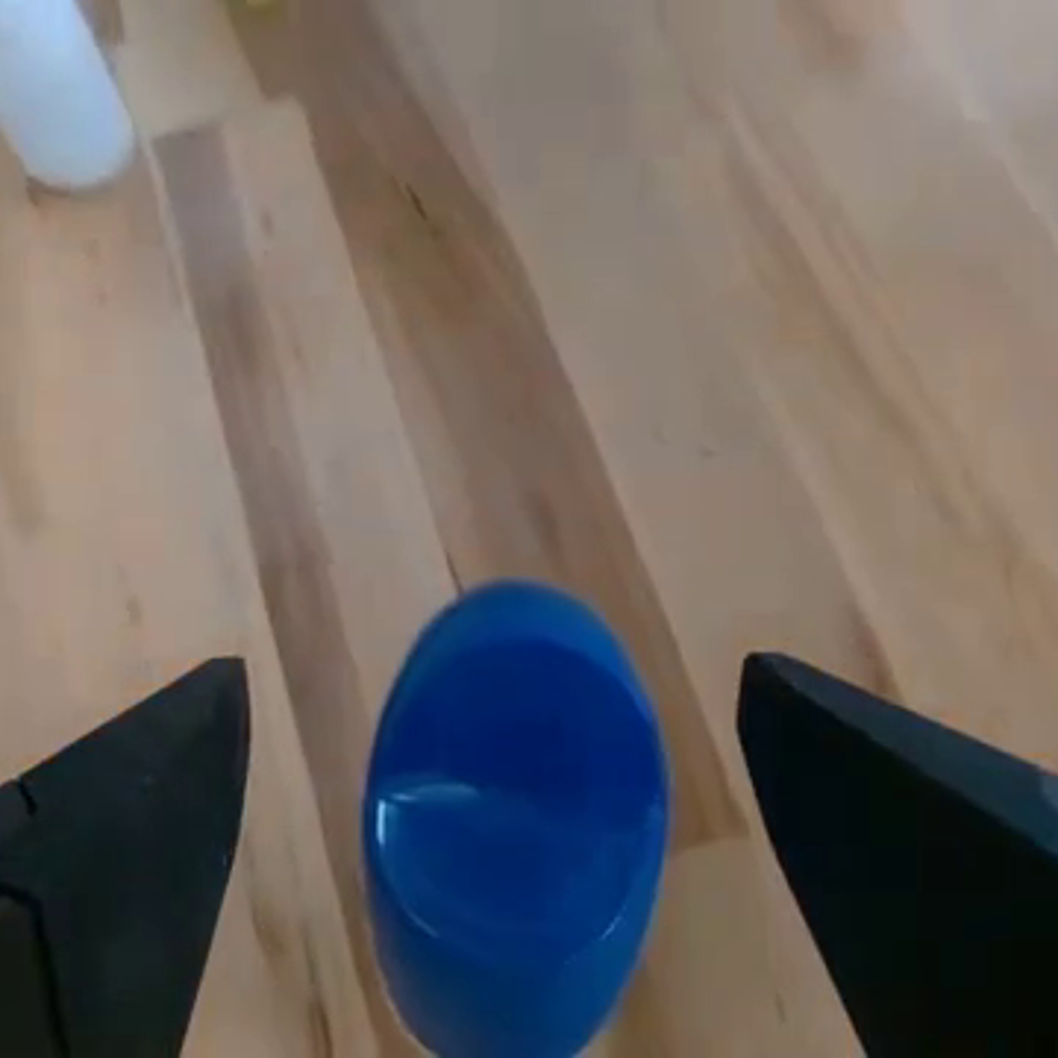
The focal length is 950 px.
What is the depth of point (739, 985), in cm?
19.5
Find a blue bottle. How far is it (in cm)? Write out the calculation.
Position in the image: (512, 809)
Edge pixels: (365, 819), (665, 819)
Span in the image = 665 - 365 = 300 px
Actual span ≈ 3.8 cm
Depth = focal length × actual span / span in the image = 950 × 3.8 / 300 = 12.0 cm
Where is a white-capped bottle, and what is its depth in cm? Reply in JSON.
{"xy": [30, 57], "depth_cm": 23.4}
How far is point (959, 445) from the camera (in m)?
0.24
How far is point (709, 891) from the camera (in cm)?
20.2
